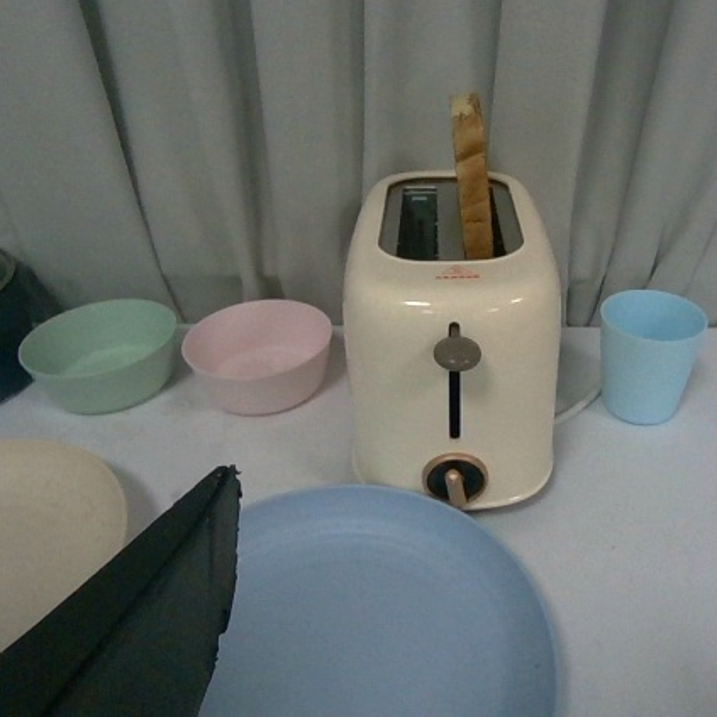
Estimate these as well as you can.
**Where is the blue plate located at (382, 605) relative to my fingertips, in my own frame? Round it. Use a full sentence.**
The fingertips will meet the blue plate after a gripper-frame move of 4 cm left, 25 cm down and 16 cm forward.

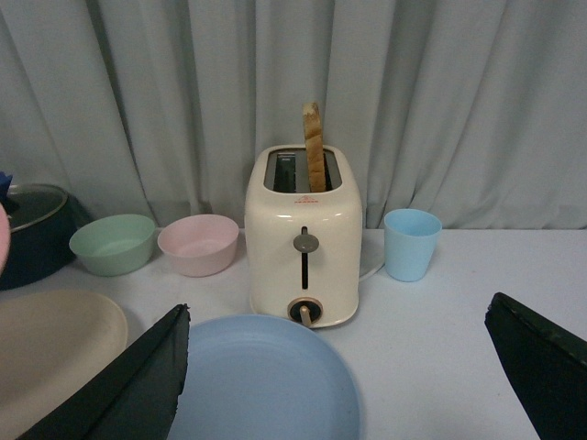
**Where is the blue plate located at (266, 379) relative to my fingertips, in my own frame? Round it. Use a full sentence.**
The fingertips will meet the blue plate located at (266, 379) after a gripper-frame move of 4 cm left, 25 cm down and 17 cm forward.

